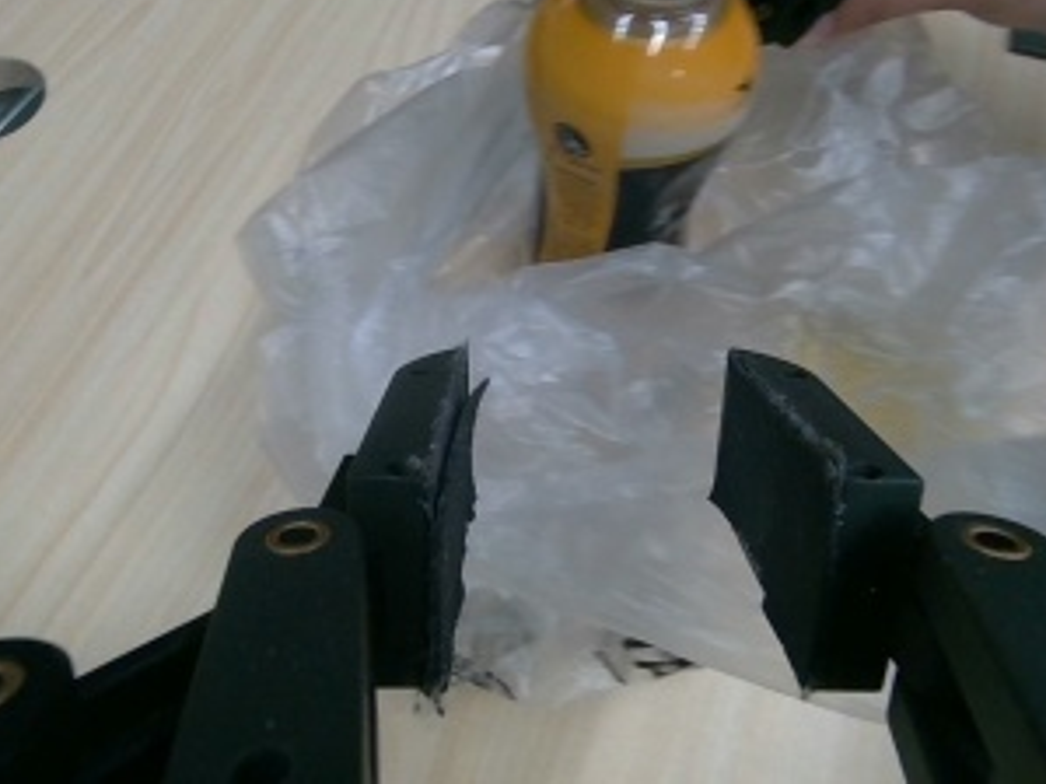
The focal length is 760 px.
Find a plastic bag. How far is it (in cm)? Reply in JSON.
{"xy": [935, 267], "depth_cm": 29.0}
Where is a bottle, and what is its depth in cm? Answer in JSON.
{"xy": [641, 40], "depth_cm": 16.9}
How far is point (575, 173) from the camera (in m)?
0.20
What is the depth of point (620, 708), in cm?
23.9
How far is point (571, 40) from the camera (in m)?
0.17
